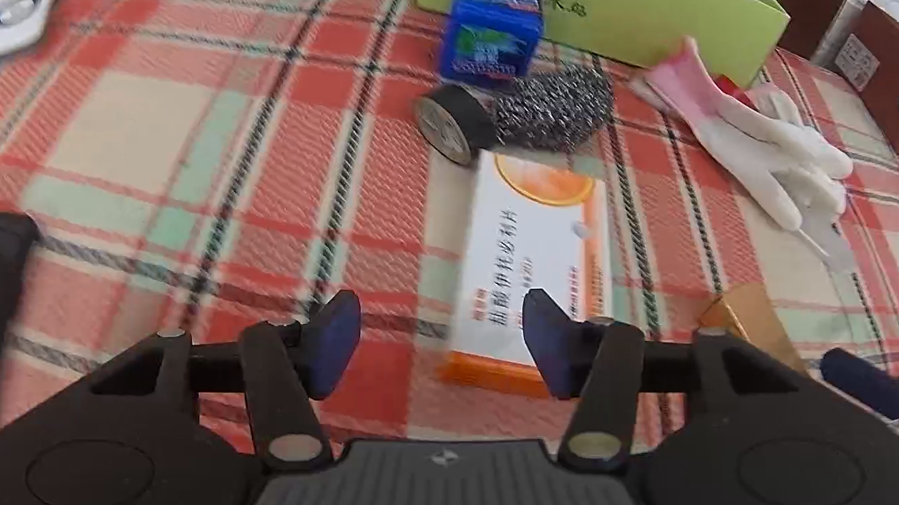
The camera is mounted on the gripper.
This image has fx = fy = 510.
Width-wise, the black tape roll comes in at 34 millimeters.
